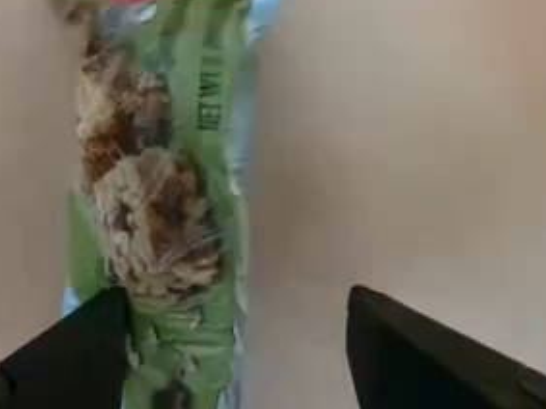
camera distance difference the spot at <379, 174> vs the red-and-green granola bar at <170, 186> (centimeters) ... 2.5
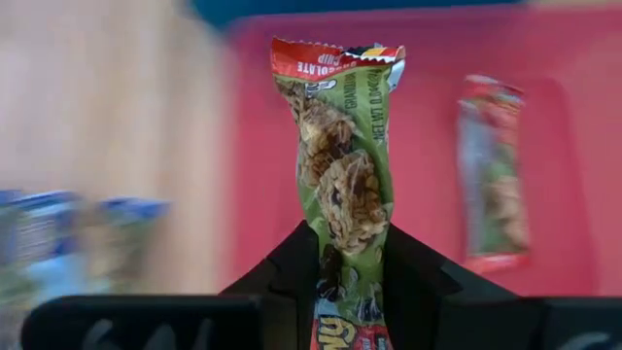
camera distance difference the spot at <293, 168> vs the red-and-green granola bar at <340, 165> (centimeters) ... 15.3
